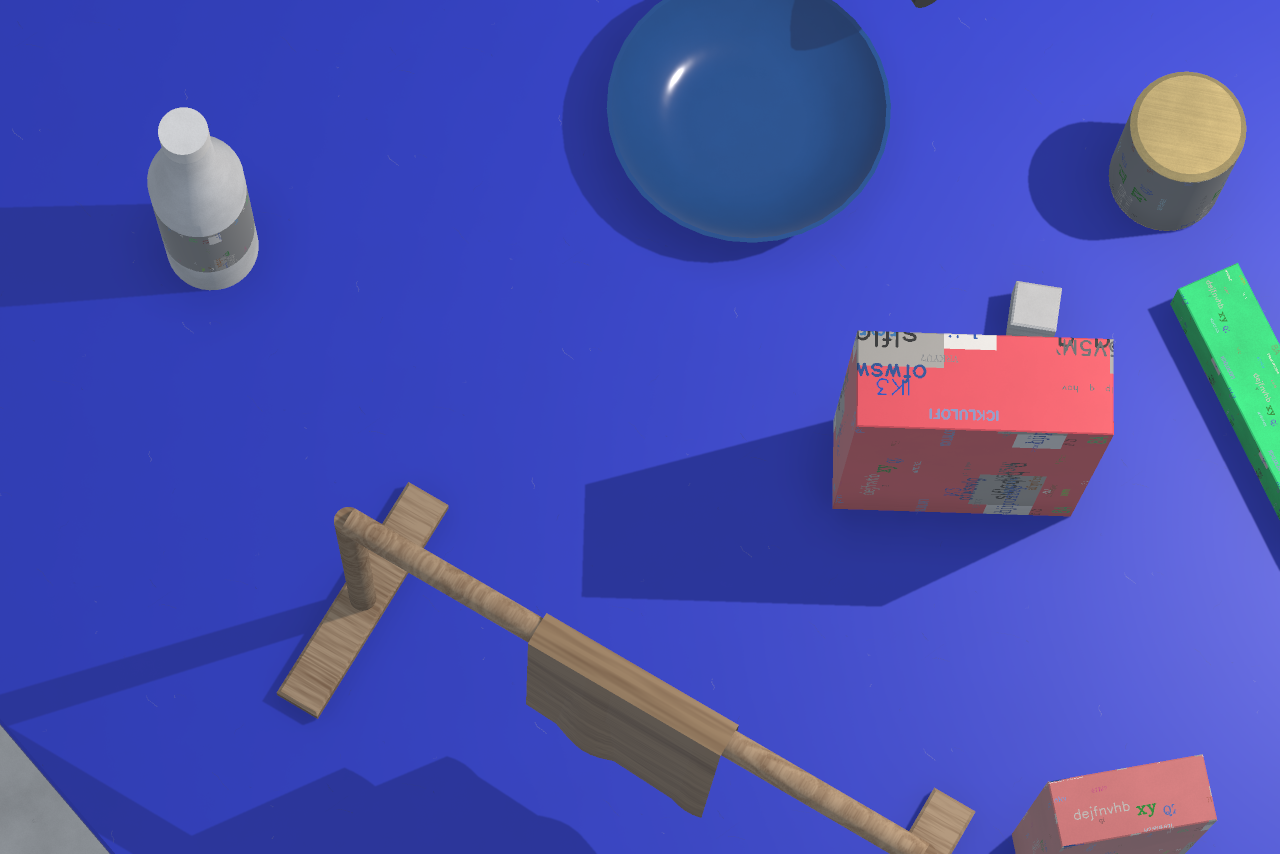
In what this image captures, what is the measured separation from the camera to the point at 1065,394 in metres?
2.47

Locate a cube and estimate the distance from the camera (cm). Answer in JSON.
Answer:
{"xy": [1033, 310], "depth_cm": 266.6}

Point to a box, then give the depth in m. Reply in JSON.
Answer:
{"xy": [971, 422], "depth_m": 2.461}

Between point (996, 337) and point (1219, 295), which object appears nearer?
point (996, 337)

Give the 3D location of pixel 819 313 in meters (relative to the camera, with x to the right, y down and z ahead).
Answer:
(0.117, -0.074, 2.693)

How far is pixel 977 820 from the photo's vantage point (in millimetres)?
2610

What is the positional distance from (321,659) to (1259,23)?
754 millimetres

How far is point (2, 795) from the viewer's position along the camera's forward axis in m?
3.50

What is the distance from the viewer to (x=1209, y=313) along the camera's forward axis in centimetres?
266.2

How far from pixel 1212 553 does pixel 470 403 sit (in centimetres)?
48.8

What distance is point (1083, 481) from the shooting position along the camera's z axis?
8.440 ft

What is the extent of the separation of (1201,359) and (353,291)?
553mm

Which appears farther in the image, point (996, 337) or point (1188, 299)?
point (1188, 299)

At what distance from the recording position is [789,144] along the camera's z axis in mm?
2718

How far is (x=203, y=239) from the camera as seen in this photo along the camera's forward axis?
258.1 centimetres

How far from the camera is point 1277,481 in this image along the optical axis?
8.643 ft

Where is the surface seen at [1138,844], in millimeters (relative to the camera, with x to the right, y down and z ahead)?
(297, 248, 2459)

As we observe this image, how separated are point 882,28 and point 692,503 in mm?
350

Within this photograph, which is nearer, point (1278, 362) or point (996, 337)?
point (996, 337)
